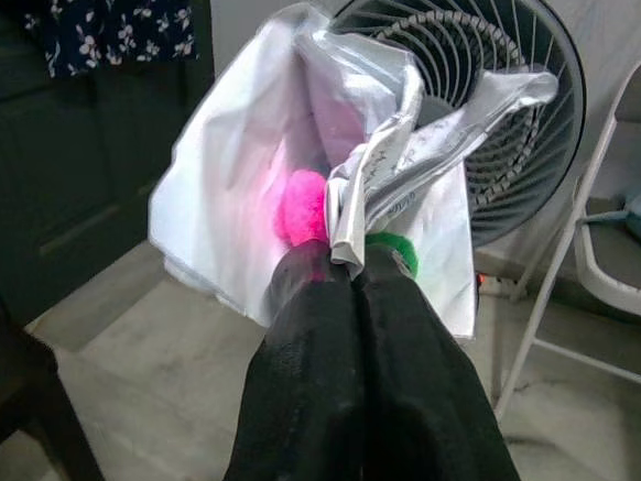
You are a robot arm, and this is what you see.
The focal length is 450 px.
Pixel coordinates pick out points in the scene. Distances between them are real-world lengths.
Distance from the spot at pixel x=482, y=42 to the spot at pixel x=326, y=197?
approx. 14.2in
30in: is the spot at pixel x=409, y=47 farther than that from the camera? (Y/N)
N
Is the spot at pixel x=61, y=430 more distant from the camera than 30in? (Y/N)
N
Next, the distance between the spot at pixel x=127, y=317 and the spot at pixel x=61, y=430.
approx. 21.3in
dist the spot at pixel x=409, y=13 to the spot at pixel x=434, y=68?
approx. 2.0in
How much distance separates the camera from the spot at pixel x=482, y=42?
approx. 15.0in
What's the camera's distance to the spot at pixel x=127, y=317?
approx. 40.9in
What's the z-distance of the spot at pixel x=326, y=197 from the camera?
approx. 3.5in
